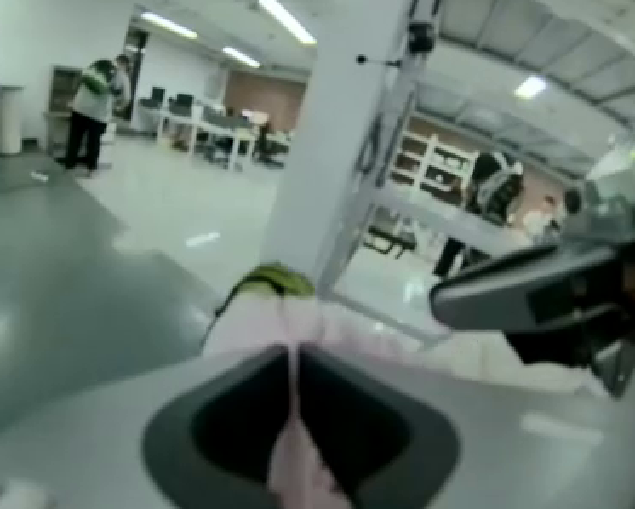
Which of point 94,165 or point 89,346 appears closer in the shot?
point 89,346

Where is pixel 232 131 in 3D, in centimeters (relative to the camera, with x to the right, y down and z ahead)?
(-150.7, -218.4, 405.5)

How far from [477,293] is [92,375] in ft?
3.303

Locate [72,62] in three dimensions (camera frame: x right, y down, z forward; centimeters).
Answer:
(-290.8, -222.6, 169.8)

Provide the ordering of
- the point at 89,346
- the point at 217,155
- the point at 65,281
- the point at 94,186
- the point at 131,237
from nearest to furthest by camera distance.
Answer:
the point at 89,346
the point at 65,281
the point at 131,237
the point at 94,186
the point at 217,155

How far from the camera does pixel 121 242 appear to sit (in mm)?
1233

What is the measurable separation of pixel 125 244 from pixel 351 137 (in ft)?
4.474

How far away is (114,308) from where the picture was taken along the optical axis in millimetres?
869

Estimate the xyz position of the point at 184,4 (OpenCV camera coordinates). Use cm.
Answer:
(-215.7, -416.4, 270.6)

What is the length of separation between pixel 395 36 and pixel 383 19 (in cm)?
6.1

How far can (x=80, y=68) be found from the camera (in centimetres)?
182.6

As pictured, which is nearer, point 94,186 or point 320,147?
point 320,147

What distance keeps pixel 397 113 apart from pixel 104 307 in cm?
132.3

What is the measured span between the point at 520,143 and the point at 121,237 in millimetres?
2197

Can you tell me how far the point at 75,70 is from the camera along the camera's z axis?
177.8cm

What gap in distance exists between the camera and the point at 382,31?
1.827 ft

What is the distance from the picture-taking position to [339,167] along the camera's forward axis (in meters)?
0.736

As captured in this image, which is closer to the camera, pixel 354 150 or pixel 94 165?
pixel 354 150

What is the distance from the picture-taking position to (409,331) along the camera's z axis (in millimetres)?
935

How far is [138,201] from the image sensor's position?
7.003ft

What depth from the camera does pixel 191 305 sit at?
107.3cm

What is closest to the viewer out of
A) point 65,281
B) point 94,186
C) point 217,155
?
point 65,281

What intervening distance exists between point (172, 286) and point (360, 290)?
86.9 centimetres
